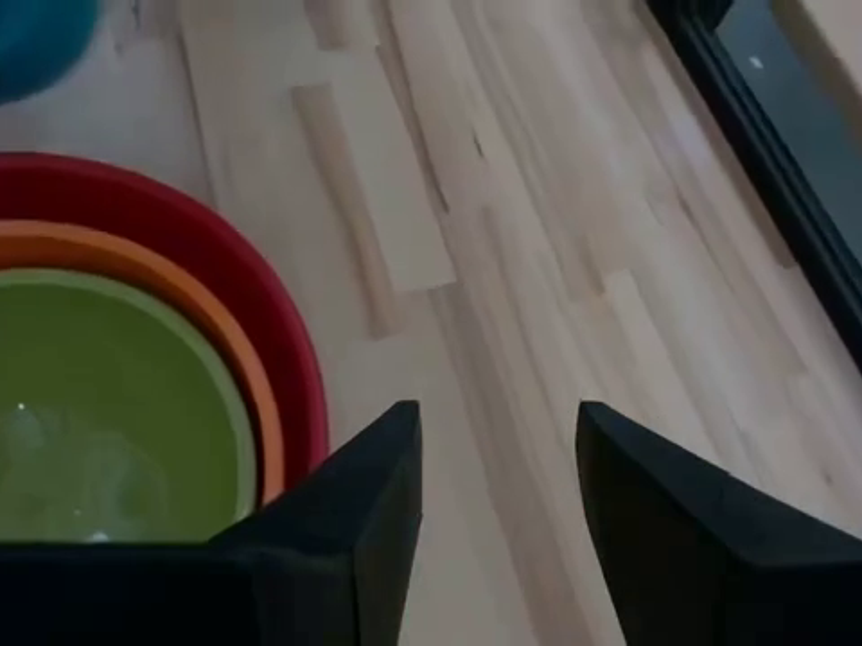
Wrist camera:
For the orange bowl at pixel <133, 255>, what's the left/right correction for the gripper in centimeters? Digits only. Count right as positive.
-14.3
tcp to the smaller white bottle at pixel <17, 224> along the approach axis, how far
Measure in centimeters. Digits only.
no smaller white bottle in this image
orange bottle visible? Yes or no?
no
